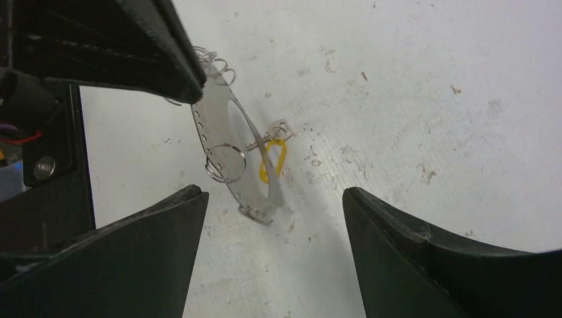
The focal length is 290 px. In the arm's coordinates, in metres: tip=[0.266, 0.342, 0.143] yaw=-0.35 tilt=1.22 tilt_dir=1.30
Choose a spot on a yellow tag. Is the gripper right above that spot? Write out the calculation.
Yellow tag: at (278, 142)
Going straight down, the gripper lands at: (304, 225)
Error right in the picture ~ -0.027 m
Error up in the picture ~ 0.088 m
Picture right, in the arm's axes = (cos(yaw), sin(yaw)) = (cos(-0.35), sin(-0.35)) = (0.939, -0.343)
Picture up, in the arm's axes = (-sin(yaw), cos(yaw)) = (0.343, 0.939)
Move = error right * picture right + error up * picture up = -0.027 * (0.939, -0.343) + 0.088 * (0.343, 0.939) = (0.005, 0.092) m
Target = tip + move = (0.266, 0.342) + (0.005, 0.092) = (0.271, 0.434) m
Length of the move = sqrt(0.005**2 + 0.092**2) = 0.092 m
Lined up (within 0.02 m)? 0.092 >= 0.02, so no
